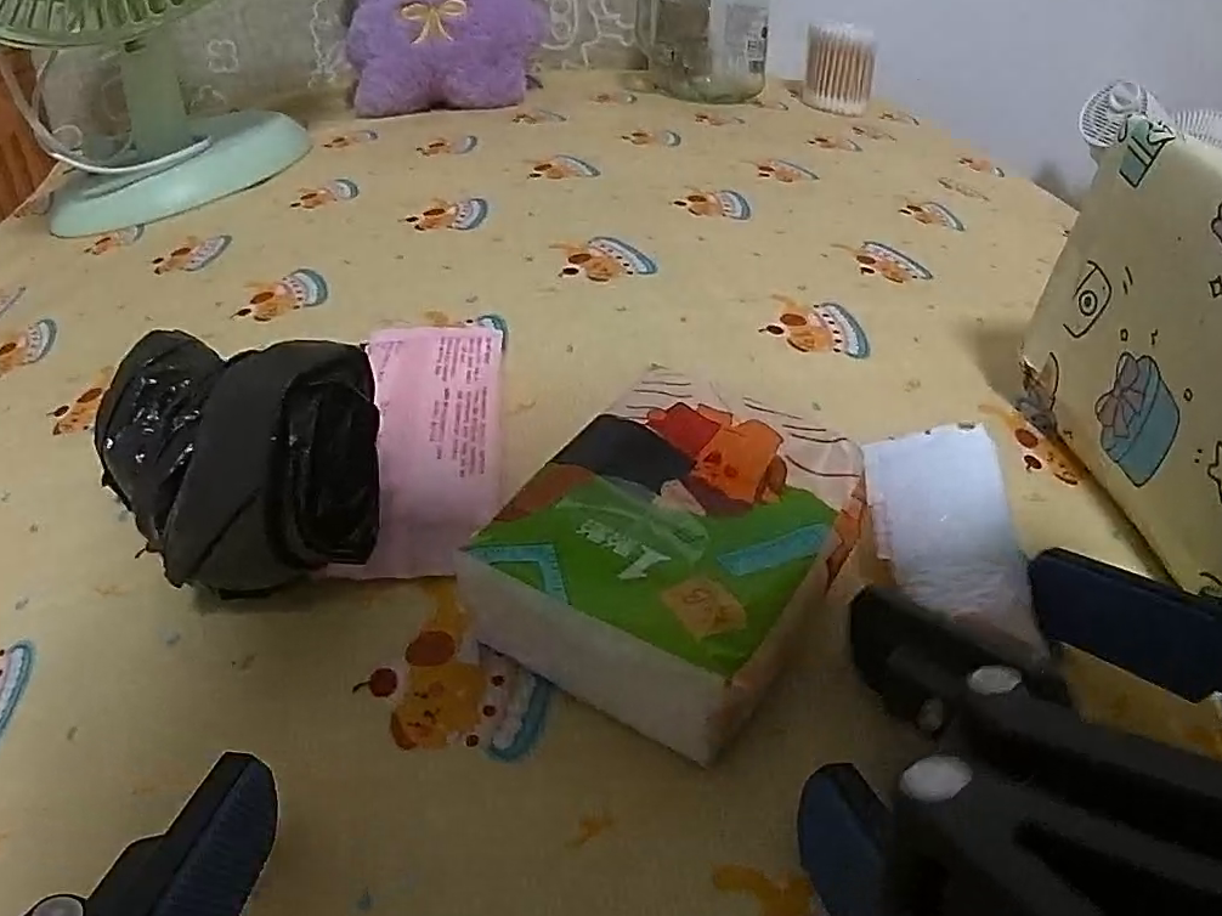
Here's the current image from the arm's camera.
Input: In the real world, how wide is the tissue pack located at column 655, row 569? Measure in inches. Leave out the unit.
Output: 2.2
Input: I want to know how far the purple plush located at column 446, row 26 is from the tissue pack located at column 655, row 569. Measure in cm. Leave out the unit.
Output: 45.2
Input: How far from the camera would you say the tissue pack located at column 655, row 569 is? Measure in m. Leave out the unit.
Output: 0.124
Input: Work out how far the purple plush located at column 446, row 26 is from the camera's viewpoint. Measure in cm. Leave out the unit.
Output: 39.7
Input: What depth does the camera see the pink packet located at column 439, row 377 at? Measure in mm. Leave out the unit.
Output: 192
